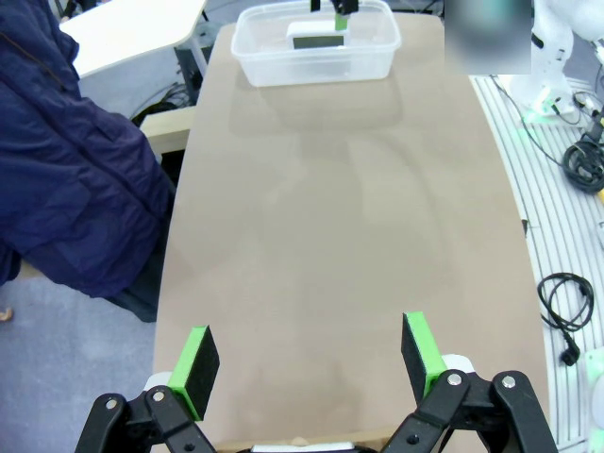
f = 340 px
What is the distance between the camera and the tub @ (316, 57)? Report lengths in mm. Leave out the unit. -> 574
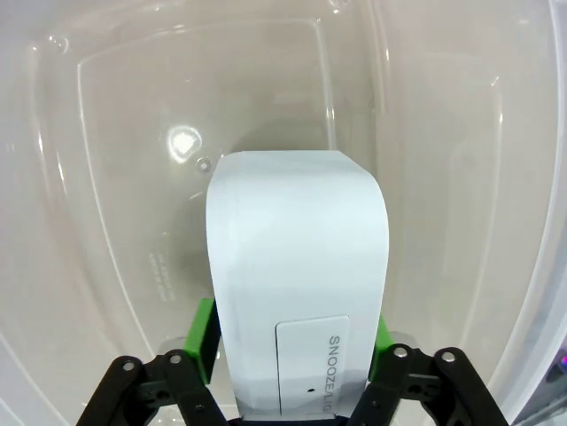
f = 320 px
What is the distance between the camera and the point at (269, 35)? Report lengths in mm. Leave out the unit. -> 120
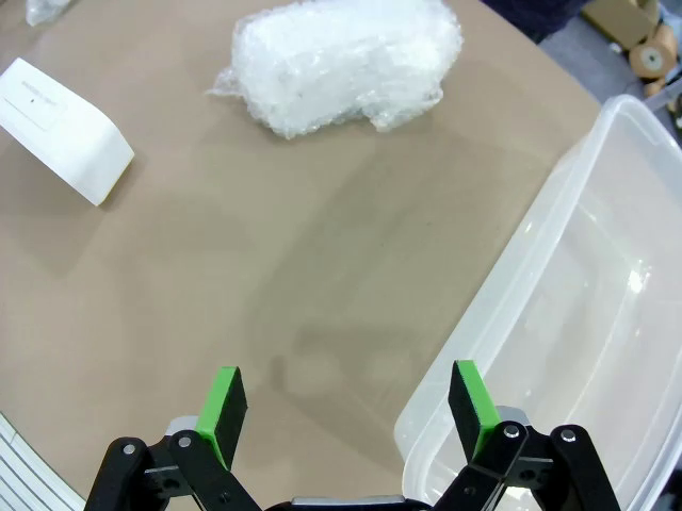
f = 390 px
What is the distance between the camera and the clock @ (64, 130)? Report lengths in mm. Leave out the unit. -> 184
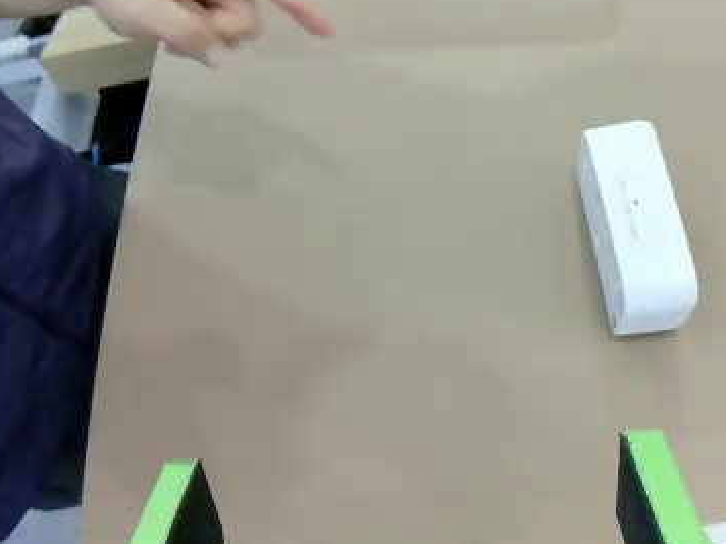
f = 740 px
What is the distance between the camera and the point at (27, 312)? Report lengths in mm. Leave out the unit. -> 580
